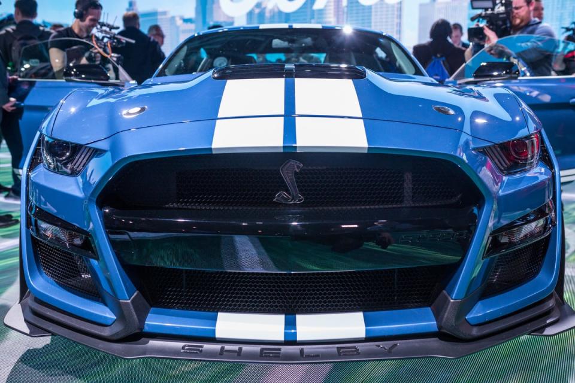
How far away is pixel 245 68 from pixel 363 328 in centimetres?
101

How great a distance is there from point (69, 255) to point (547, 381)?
1412 millimetres

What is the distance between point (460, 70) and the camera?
9.20ft

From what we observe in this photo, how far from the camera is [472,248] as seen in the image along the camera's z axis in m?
1.23

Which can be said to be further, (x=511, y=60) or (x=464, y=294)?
(x=511, y=60)

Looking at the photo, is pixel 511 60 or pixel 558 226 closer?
pixel 558 226

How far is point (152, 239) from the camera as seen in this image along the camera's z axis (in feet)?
4.02

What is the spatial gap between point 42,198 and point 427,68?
167 inches

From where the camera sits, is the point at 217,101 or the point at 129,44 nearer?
the point at 217,101

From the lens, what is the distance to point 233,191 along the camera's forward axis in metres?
1.29

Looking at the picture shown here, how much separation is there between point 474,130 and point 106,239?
972 mm

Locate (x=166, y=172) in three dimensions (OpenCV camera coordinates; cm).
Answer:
(-31, -5, 130)

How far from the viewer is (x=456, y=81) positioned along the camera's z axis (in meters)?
2.49

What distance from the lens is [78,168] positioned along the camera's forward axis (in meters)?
1.30

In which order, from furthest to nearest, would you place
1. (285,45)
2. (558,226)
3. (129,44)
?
(129,44), (285,45), (558,226)

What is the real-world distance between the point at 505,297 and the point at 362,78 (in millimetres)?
811

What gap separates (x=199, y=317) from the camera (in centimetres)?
125

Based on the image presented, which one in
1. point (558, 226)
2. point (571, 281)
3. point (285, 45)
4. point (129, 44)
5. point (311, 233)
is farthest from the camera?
point (129, 44)

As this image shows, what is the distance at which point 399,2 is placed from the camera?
724 centimetres

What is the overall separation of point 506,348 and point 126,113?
1.41 metres

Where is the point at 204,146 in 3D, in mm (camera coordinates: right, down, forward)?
(-196, -107, 1185)

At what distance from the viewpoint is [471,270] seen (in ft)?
4.07

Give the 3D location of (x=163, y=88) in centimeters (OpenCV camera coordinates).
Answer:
(-40, -33, 163)
